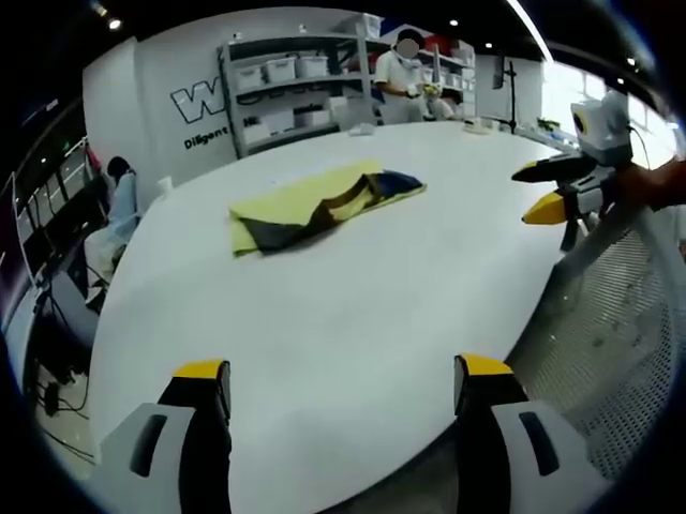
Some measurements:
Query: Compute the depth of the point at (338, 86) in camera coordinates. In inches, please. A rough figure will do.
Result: 97 inches.
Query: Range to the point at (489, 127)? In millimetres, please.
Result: 1381 millimetres.
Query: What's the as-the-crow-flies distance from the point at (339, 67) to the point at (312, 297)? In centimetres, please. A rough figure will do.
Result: 335 centimetres.
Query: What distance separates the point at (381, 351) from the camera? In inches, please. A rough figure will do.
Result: 7 inches.
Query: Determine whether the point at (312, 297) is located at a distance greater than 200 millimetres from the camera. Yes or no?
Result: Yes.
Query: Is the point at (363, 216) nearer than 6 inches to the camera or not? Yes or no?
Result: No.
